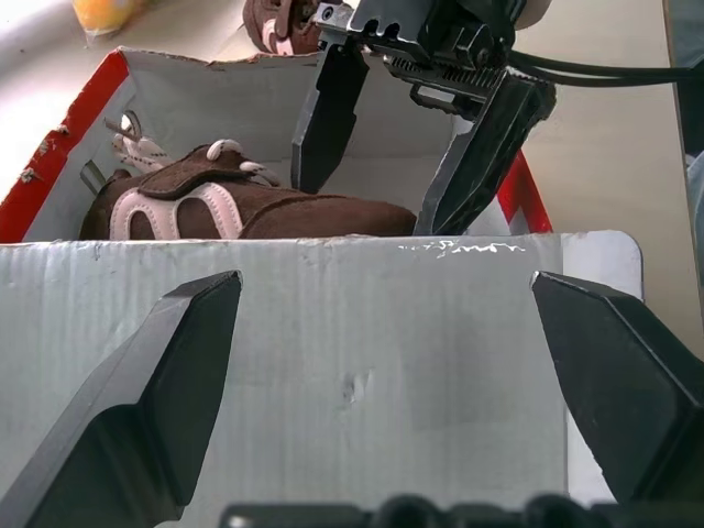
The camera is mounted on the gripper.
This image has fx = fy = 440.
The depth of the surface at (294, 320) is 11.9 centimetres.
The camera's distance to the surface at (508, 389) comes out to 11.6 centimetres.
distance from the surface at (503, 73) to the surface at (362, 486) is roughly 13.5 centimetres
